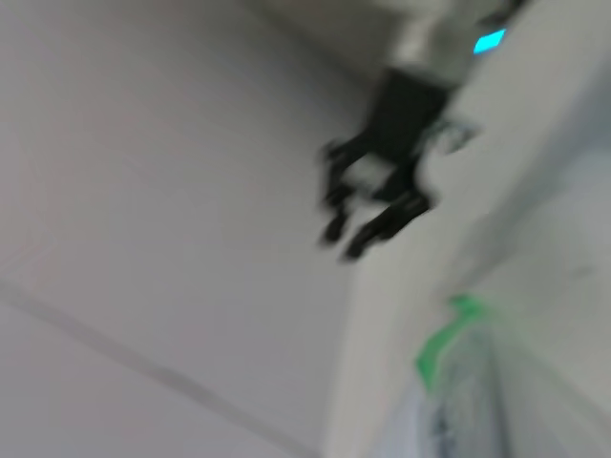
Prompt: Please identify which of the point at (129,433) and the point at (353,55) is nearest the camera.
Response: point at (129,433)

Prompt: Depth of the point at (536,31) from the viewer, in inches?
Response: 20.7

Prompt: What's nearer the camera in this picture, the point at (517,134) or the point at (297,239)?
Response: point at (517,134)

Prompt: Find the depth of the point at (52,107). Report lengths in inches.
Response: 26.8

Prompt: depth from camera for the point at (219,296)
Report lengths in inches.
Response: 24.6

